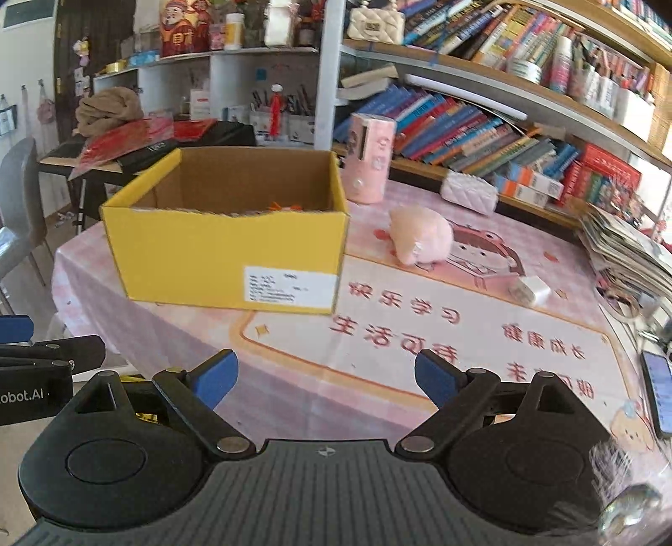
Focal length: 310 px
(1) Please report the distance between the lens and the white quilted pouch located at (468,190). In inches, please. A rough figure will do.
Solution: That's 23 inches.
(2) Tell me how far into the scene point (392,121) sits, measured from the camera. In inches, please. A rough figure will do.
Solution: Around 19 inches.
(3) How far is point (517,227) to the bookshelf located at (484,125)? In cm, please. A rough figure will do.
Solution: approx 26 centimetres
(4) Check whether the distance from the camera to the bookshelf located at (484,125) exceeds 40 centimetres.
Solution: Yes.
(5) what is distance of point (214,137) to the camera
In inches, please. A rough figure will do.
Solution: The depth is 29 inches.
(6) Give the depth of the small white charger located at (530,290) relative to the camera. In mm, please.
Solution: I'd estimate 356 millimetres.
